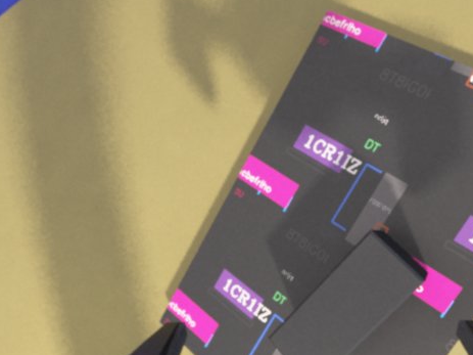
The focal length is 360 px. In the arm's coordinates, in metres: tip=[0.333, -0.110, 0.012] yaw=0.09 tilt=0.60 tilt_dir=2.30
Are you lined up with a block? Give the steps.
Block: at (347, 306)
Where the gripper would land if lowered vertically: (341, 311)
Offset right in the picture ~ 0.002 m
Offset up in the picture ~ 0.002 m
Picture right, in the arm's axes = (cos(yaw), sin(yaw)) = (cos(0.09), sin(0.09)) = (0.996, 0.090)
Picture up, in the arm's axes = (-sin(yaw), cos(yaw)) = (-0.090, 0.996)
Move = offset right * picture right + offset up * picture up = 0.002 * (0.996, 0.090) + 0.002 * (-0.090, 0.996) = (0.002, 0.002) m
Goal = tip + move = (0.333, -0.110) + (0.002, 0.002) = (0.335, -0.108) m
Length of the move = sqrt(0.002**2 + 0.002**2) = 0.003 m
Lined up (within 0.02 m)? 0.003 < 0.02, so yes
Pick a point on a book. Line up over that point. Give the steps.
Book: at (352, 175)
Where the gripper would land if lowered vertically: (341, 311)
Offset right in the picture ~ -0.003 m
Offset up in the picture ~ 0.065 m
Picture right, in the arm's axes = (cos(yaw), sin(yaw)) = (cos(0.09), sin(0.09)) = (0.996, 0.090)
Picture up, in the arm's axes = (-sin(yaw), cos(yaw)) = (-0.090, 0.996)
Move = offset right * picture right + offset up * picture up = -0.003 * (0.996, 0.090) + 0.065 * (-0.090, 0.996) = (-0.009, 0.064) m
Goal = tip + move = (0.333, -0.110) + (-0.009, 0.064) = (0.324, -0.046) m
Length of the move = sqrt((-0.009)**2 + 0.064**2) = 0.065 m
Already lined up (within 0.02 m)? 0.065 >= 0.02, so no
